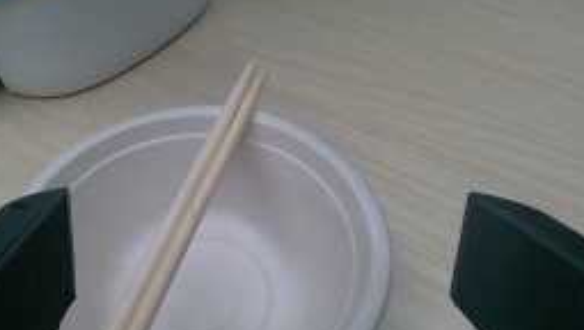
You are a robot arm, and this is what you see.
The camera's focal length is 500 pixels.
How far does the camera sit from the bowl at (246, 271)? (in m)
Around 0.206 metres.
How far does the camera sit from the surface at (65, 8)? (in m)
Around 0.241 metres.
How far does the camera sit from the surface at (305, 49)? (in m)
Around 0.325 metres.
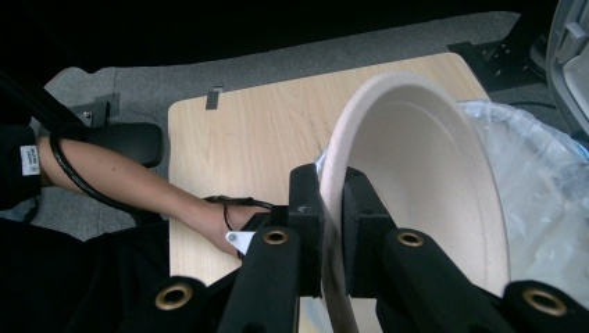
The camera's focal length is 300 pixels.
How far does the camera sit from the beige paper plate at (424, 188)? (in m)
Around 0.167 metres.
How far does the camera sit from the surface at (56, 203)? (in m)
Around 1.186 metres.
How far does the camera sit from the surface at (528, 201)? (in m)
Around 0.255 metres.
